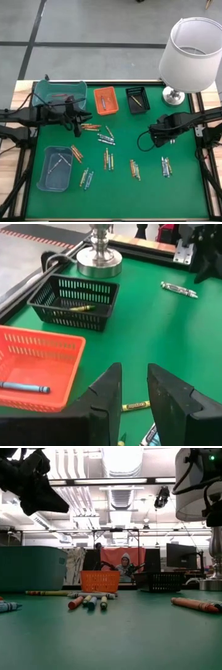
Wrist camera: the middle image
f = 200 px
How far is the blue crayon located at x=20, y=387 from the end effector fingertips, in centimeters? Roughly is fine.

25 cm

